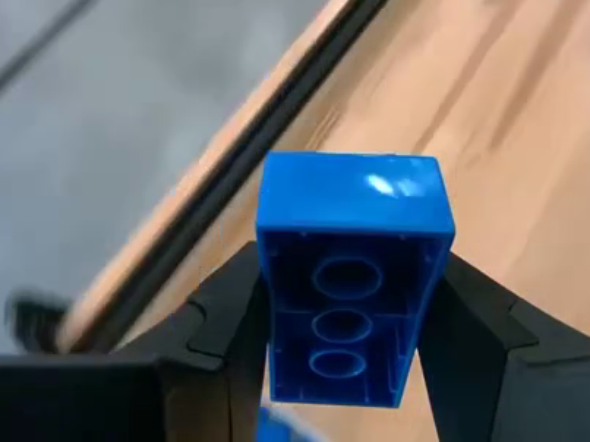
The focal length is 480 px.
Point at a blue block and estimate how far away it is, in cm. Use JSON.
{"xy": [356, 227], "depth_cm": 7.4}
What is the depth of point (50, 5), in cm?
175.3
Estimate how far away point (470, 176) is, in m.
0.333
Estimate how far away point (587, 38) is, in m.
0.369
